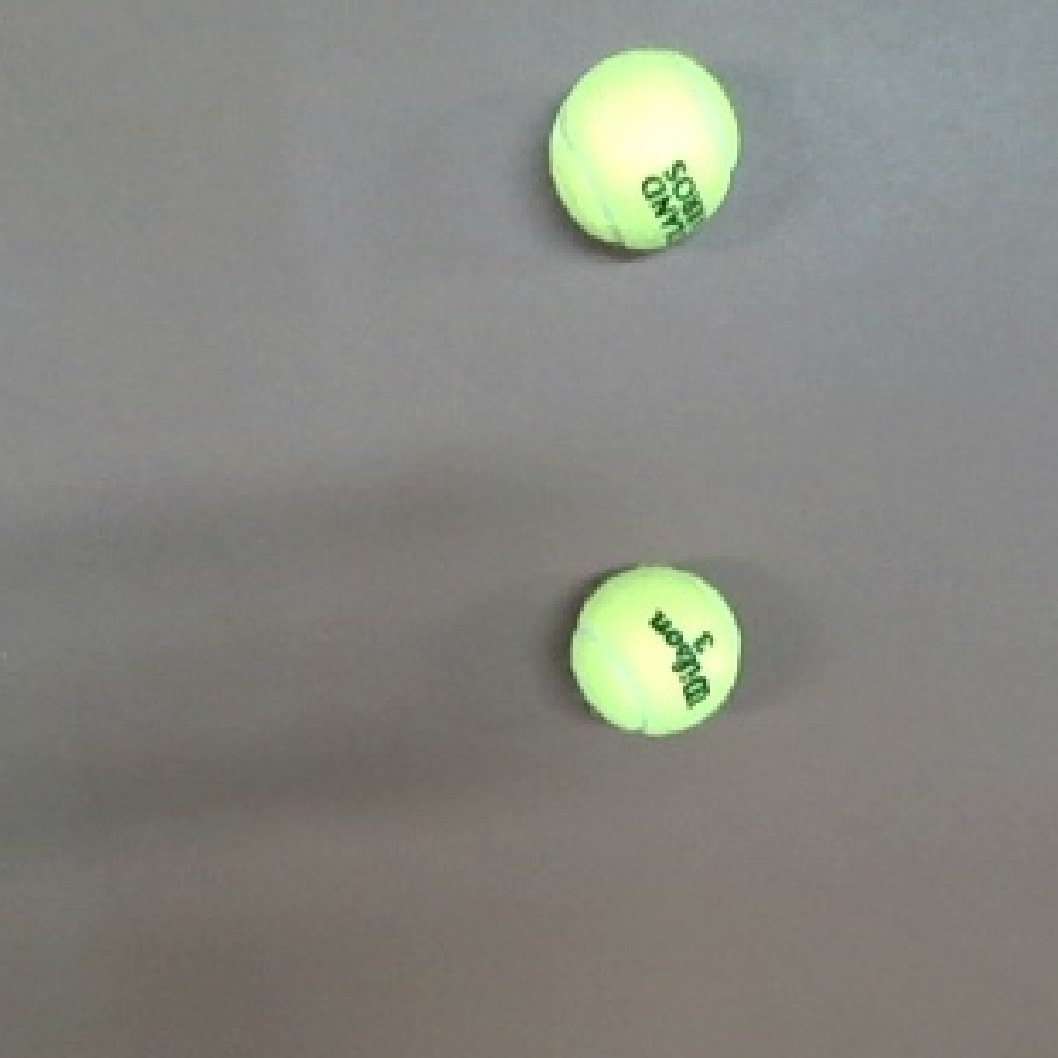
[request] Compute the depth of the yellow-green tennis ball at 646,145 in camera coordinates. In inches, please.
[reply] approximately 18.0 inches
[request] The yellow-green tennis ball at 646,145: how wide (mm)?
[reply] approximately 68 millimetres
